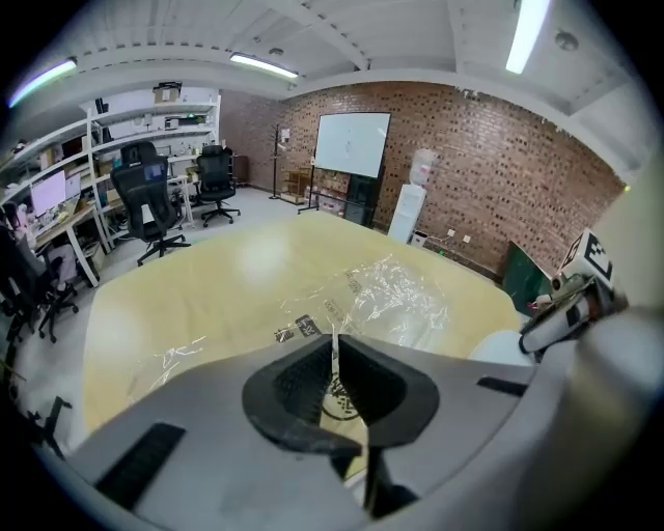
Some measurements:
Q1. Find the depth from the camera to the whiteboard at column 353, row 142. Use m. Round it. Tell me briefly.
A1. Depth: 1.9 m.

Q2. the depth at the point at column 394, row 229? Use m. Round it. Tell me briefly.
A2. 2.2 m.

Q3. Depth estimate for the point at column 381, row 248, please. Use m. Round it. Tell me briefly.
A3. Roughly 0.3 m.

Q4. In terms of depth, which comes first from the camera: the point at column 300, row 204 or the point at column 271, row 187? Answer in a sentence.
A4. The point at column 300, row 204 is closer.

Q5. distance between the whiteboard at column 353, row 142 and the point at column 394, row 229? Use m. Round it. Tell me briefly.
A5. roughly 1.4 m

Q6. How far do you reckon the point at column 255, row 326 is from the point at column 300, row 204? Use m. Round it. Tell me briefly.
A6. Somewhere around 3.3 m.

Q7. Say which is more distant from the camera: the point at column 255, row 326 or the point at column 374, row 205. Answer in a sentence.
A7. The point at column 374, row 205 is the more distant one.

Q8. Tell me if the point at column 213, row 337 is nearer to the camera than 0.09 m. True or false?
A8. False

